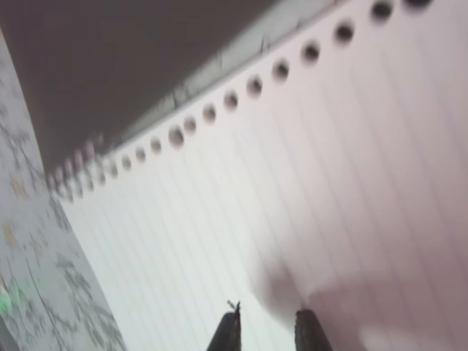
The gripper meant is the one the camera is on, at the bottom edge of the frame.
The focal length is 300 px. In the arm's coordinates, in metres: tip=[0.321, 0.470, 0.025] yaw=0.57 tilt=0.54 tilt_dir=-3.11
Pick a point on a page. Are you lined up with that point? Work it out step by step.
Page: pixel (398, 176)
Spot straight below the gripper: (282, 317)
Error right in the picture ≈ 0.033 m
Error up in the picture ≈ 0.051 m
Picture right, in the arm's axes = (cos(yaw), sin(yaw)) = (cos(0.57), sin(0.57)) = (0.842, 0.540)
Picture up, in the arm's axes = (-sin(yaw), cos(yaw)) = (-0.540, 0.842)
Move = error right × picture right + error up × picture up = 0.033 × (0.842, 0.540) + 0.051 × (-0.540, 0.842) = (0.000, 0.061) m
New position = tip + move = (0.321, 0.470) + (0.000, 0.061) = (0.321, 0.531) m
Length of the move = √(0.000² + 0.061²) = 0.061 m
Lined up (within 0.02 m)? 0.061 ≥ 0.02, so no
